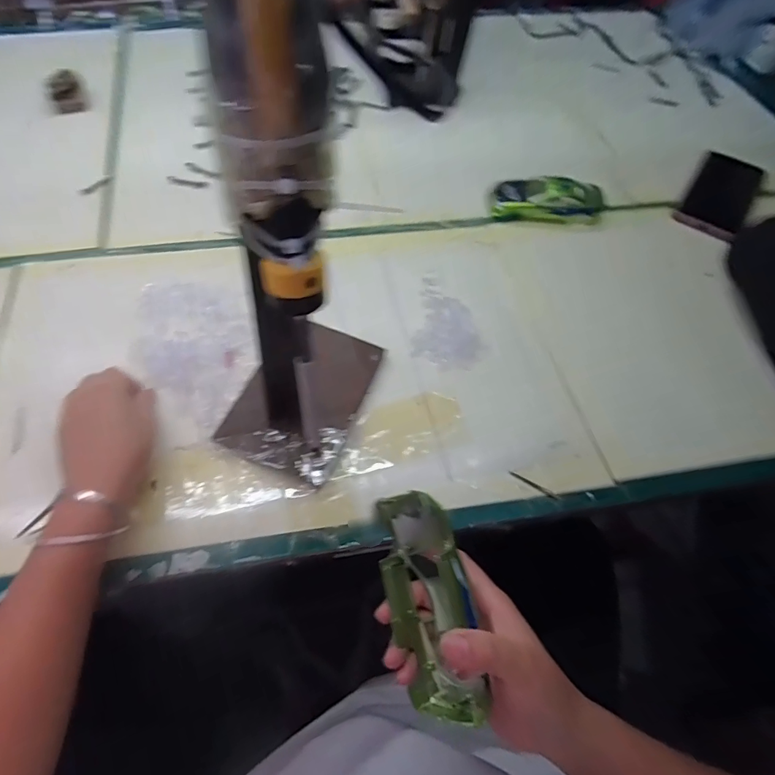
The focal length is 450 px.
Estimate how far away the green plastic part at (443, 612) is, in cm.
28.7
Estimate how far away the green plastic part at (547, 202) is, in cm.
53.9
